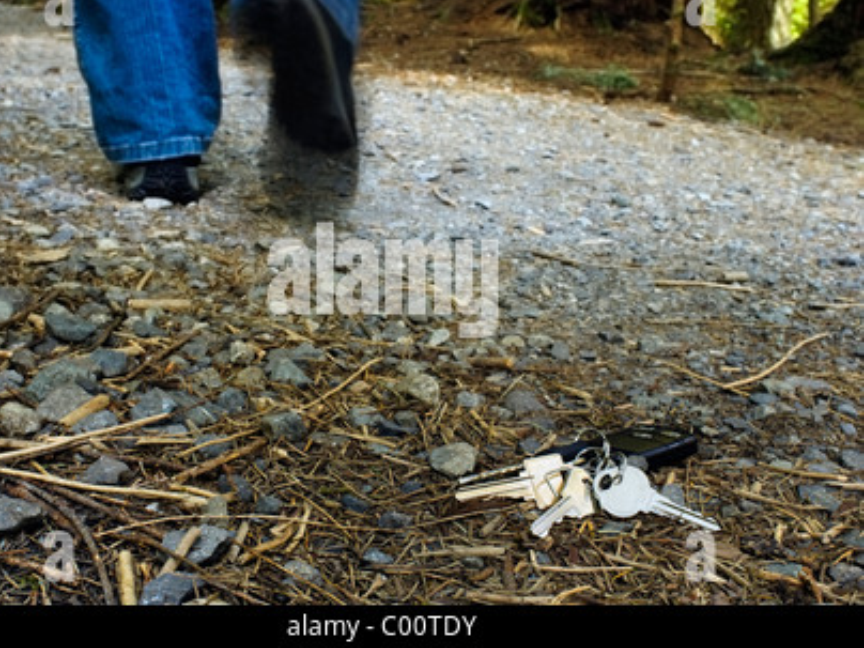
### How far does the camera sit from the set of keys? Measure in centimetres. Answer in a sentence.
It's roughly 61.2 cm from the lens.

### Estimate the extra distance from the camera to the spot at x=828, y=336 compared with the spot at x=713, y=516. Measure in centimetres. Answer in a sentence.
It's 19.3 cm deeper.

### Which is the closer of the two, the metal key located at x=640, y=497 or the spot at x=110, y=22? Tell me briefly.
Going with the metal key located at x=640, y=497.

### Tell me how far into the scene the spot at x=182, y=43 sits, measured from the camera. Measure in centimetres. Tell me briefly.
Roughly 91.8 cm.

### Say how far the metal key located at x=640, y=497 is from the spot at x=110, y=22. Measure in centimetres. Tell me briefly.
Around 49.4 cm, point to point.

